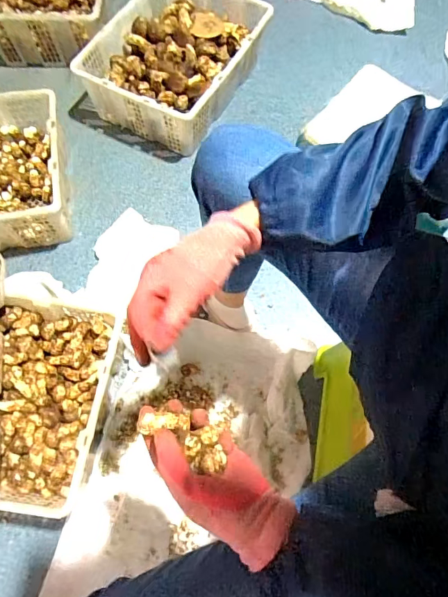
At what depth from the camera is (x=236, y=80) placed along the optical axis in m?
1.101

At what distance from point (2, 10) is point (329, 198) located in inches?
47.37

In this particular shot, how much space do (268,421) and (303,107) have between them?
0.867m

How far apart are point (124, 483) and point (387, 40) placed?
1.418 meters

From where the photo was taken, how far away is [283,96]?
1.132 metres

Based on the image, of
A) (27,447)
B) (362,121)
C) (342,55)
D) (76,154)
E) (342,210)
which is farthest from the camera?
(342,55)

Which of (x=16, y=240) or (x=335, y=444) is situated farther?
(x=16, y=240)

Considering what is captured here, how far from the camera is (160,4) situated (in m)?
1.105

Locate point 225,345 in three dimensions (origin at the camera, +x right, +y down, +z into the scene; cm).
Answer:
(0.4, 9.9, 83.6)

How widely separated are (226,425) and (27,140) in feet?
2.731

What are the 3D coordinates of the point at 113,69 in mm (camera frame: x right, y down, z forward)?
(-281, -583, 1015)

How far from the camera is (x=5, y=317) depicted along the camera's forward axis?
29.60 inches

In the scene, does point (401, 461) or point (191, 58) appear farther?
point (191, 58)

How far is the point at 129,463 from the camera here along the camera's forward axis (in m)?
0.770

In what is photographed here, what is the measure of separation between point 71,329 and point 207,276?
0.498m

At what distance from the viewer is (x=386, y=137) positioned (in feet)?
1.201

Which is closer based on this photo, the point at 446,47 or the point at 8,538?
the point at 8,538

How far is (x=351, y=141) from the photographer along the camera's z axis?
1.231 feet

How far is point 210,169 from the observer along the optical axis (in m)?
0.455

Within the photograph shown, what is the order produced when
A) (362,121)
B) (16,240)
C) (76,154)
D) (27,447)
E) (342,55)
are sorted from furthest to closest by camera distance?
(342,55)
(76,154)
(16,240)
(362,121)
(27,447)

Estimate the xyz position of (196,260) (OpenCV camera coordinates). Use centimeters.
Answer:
(-2.4, -3.3, 35.1)

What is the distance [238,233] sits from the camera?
0.355m

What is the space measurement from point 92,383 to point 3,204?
517 mm
